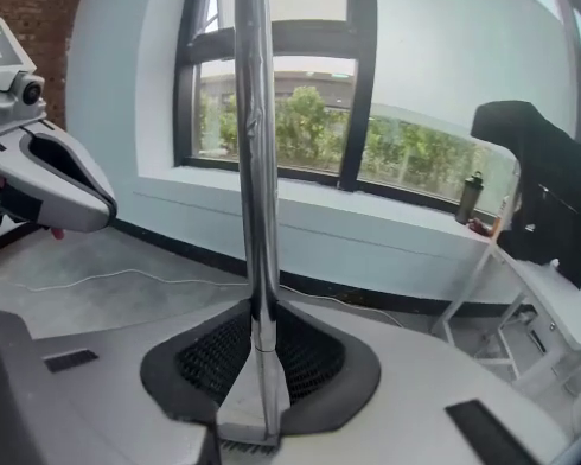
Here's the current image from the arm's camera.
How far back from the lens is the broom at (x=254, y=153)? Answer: Roughly 85 mm.
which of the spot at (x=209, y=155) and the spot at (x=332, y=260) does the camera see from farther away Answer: The spot at (x=209, y=155).
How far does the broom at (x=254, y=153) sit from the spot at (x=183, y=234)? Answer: Roughly 773 mm.
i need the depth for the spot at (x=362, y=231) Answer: Roughly 563 mm.
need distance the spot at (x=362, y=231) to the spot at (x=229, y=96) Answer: Roughly 904 mm.
